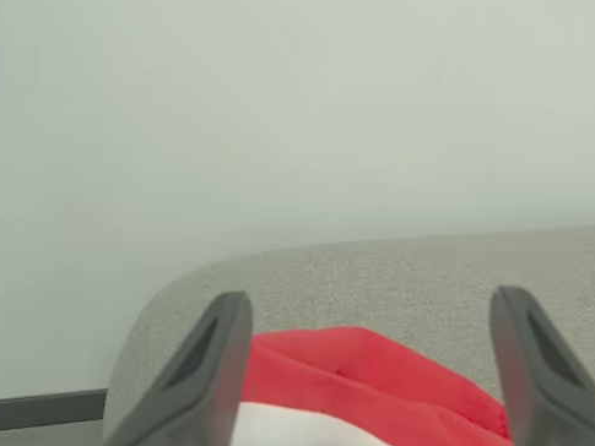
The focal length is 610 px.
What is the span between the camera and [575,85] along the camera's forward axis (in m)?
0.606

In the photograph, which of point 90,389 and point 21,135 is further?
point 90,389

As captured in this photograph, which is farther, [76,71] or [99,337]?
[99,337]

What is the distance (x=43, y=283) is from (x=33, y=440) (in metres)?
0.228

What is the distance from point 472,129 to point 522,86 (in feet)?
0.192

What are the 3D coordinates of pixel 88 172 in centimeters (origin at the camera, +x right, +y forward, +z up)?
(-19.0, 59.9, 4.5)

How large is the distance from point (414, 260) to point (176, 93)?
27.3 cm

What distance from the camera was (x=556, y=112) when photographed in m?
0.618

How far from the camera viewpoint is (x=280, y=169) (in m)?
0.620

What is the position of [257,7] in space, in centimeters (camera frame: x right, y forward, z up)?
(-3.0, 55.1, 17.5)

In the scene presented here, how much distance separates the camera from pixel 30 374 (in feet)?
2.281

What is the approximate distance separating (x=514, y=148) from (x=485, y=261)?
0.804 feet

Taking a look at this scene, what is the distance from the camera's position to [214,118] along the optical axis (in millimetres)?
590

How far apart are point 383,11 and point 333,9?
0.044 metres

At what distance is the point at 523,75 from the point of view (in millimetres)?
597

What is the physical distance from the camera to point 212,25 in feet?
1.816

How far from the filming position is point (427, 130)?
61.7 cm

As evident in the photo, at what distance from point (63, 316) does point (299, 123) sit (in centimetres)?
32.6

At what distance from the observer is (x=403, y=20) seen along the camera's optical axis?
0.565 m

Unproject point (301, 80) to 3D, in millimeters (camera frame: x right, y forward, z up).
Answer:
(7, 583, 126)

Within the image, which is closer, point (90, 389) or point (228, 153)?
point (228, 153)
